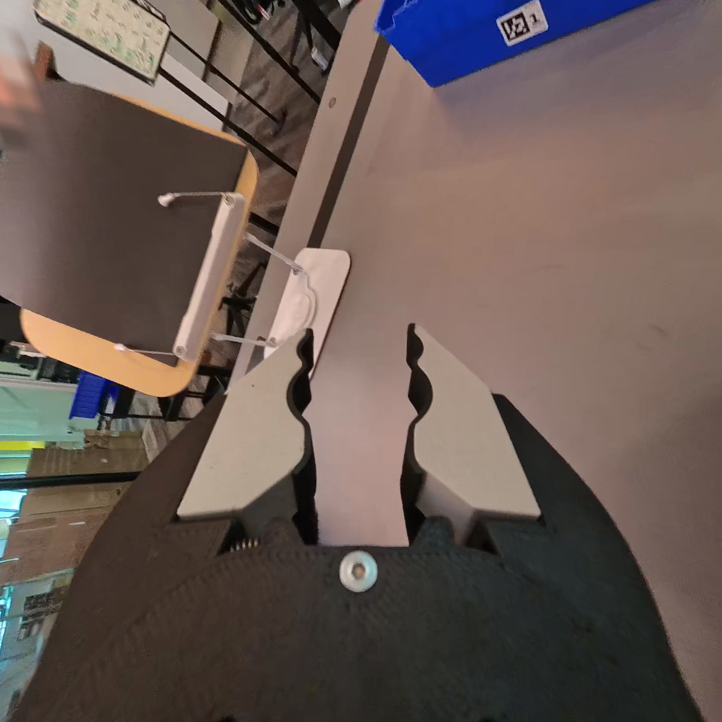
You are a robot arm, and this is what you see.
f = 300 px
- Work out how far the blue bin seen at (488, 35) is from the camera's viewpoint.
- 310 mm
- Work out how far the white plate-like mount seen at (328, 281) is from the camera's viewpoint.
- 485 mm
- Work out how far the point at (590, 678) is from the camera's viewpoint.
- 39 mm
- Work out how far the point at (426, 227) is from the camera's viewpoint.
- 369 mm
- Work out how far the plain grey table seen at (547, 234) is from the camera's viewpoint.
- 269 mm
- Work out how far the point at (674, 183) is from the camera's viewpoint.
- 215 mm
